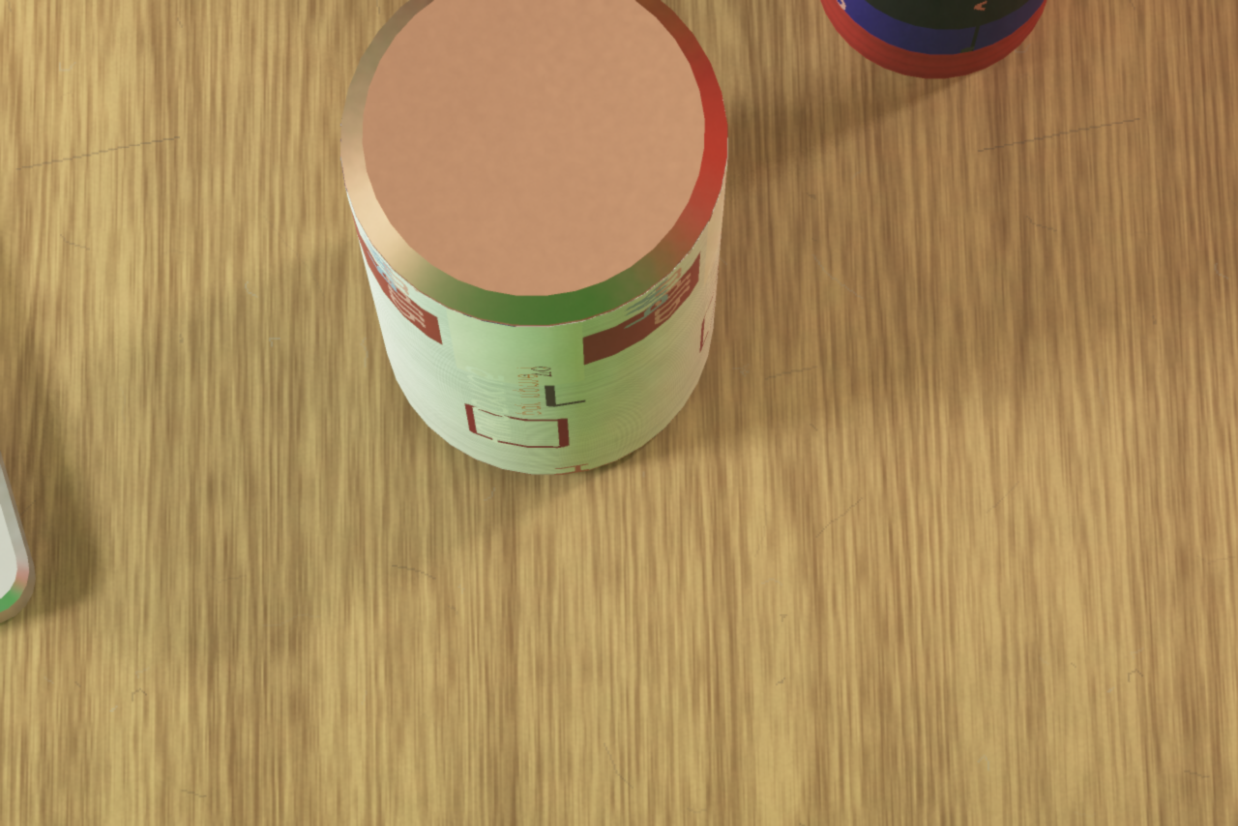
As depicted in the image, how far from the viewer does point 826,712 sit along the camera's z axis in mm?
720

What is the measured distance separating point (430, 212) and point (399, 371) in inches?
3.85

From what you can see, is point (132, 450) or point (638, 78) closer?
point (638, 78)

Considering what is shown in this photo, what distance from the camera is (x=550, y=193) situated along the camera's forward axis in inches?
24.33

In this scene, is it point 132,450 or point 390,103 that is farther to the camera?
point 132,450

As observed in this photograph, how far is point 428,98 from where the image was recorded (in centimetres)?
62.2

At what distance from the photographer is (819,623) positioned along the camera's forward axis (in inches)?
28.52

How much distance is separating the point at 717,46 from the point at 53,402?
0.15 meters

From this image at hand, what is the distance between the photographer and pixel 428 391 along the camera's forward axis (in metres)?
0.69

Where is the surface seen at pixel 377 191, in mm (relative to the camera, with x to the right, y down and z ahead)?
(-41, -37, 618)

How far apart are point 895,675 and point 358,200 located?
0.17m

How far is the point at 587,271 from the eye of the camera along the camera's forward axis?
0.61 metres

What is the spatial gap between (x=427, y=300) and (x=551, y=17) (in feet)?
0.17

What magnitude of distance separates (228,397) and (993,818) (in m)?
0.17

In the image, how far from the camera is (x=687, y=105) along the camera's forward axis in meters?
0.62

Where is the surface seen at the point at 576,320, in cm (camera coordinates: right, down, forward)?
(-0.7, -1.6, 61.7)

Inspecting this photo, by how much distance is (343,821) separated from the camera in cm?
71.5

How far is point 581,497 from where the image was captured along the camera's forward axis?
2.396ft

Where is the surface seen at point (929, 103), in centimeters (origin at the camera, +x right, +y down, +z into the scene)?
(6.4, -6.3, 75.0)

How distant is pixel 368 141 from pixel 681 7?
150 mm
